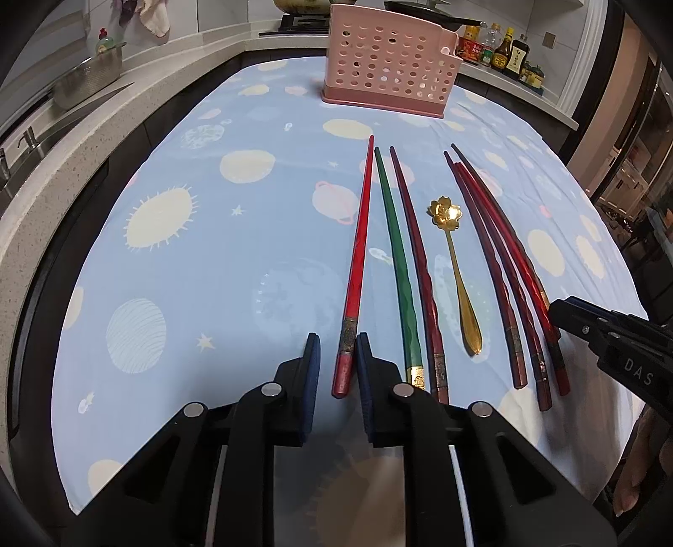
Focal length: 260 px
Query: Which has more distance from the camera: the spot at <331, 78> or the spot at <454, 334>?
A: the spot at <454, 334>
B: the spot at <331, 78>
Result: B
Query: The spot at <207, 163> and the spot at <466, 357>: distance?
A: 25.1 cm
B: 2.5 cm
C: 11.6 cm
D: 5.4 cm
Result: A
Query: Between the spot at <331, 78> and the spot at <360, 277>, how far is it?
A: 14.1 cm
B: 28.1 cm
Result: B
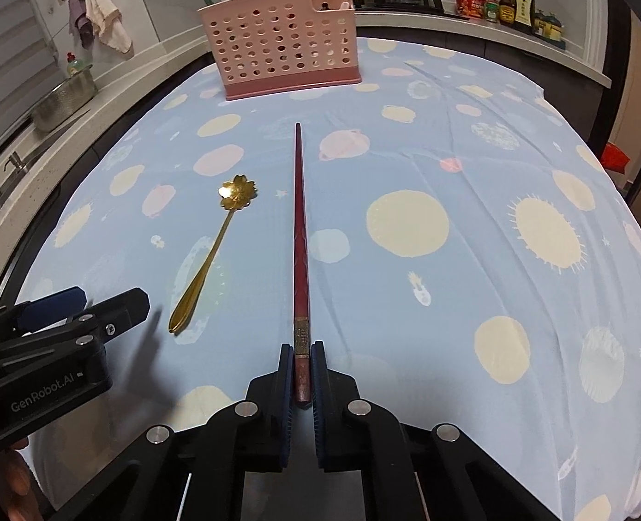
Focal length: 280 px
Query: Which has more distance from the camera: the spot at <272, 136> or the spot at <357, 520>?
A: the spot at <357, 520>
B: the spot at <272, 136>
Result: B
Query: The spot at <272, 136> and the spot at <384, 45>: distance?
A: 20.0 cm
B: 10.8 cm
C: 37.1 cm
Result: C
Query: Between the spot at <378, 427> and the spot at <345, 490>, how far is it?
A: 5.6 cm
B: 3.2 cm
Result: A
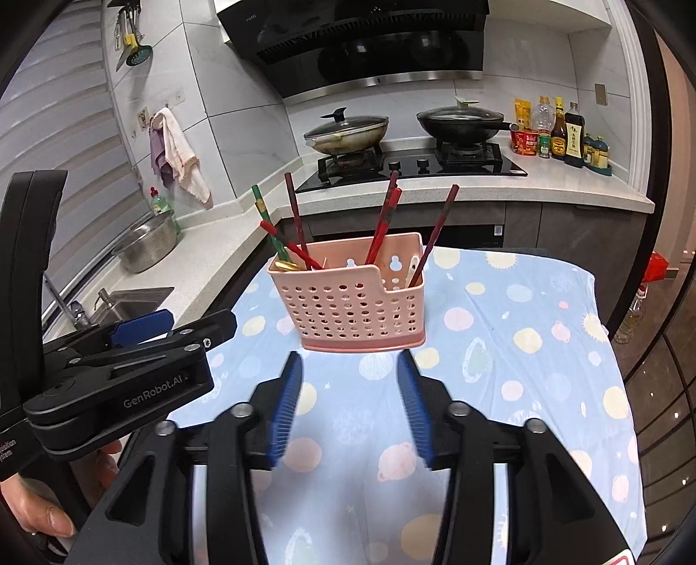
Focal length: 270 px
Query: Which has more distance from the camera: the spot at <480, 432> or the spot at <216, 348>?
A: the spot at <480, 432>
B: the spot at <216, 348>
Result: B
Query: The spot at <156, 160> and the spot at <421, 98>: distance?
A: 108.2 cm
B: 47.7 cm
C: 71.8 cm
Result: A
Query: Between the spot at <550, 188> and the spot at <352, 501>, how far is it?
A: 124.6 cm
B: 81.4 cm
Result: B
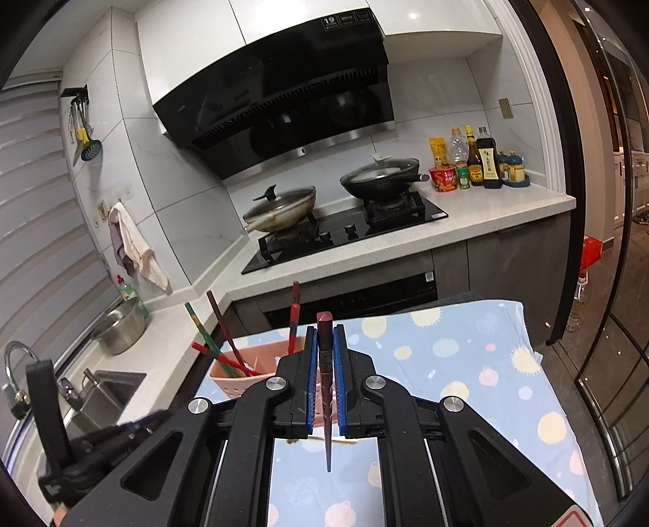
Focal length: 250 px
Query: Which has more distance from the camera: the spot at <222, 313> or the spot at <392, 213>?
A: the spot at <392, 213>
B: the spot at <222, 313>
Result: A
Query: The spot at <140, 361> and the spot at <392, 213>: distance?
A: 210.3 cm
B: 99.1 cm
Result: B
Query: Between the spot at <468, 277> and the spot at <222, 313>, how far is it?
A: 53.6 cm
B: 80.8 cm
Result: B
